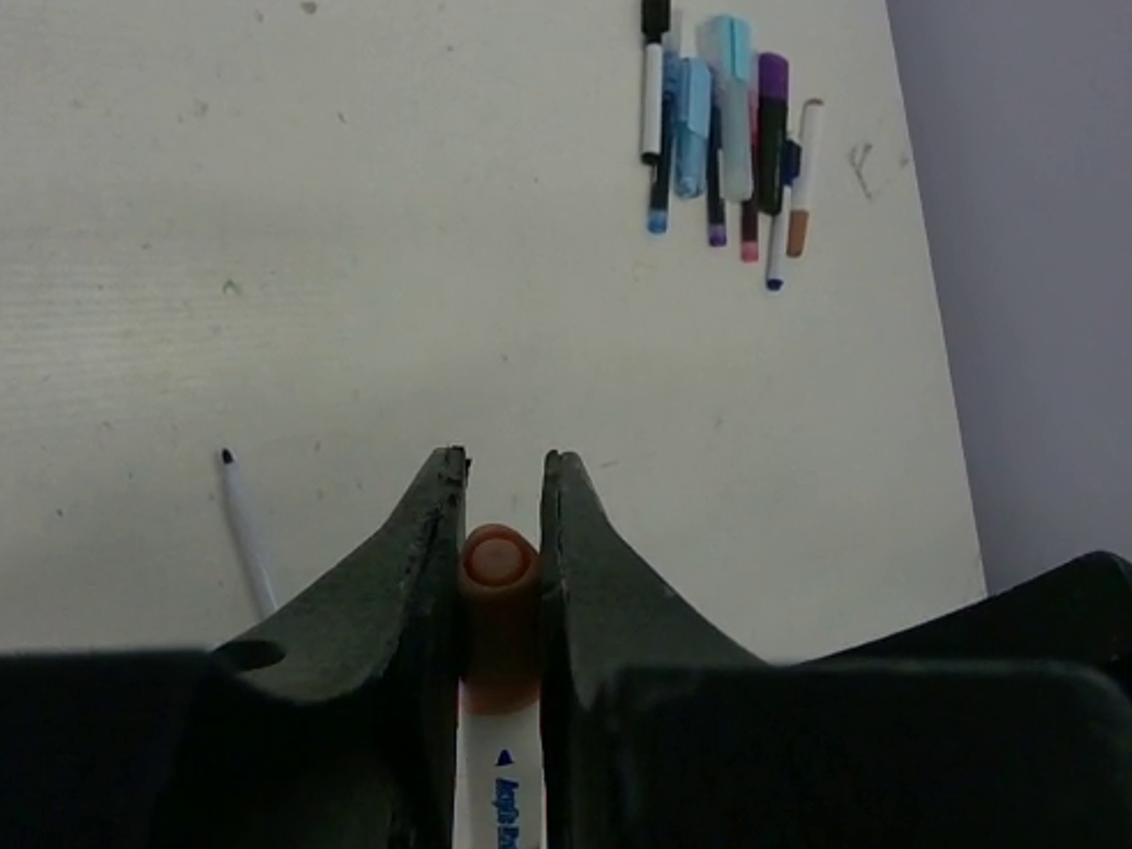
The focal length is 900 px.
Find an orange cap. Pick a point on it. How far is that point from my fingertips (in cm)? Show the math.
Where the fingertips would meet: at (522, 464), depth: about 14.8 cm
Orange cap: at (499, 561), depth: about 11.4 cm
Forward = object depth - fingertip depth = 11.4 - 14.8 = -3.4 cm
Right of the fingertips: about -0.1 cm
Down from the fingertips: about 0.7 cm
Total distance = sqrt(forward^2 + right^2 + down^2) = sqrt((-3.4)^2 + (-0.1)^2 + 0.7^2) = 3.5 cm
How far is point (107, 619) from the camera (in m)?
0.291
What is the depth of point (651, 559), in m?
0.465
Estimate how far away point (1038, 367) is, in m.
0.725
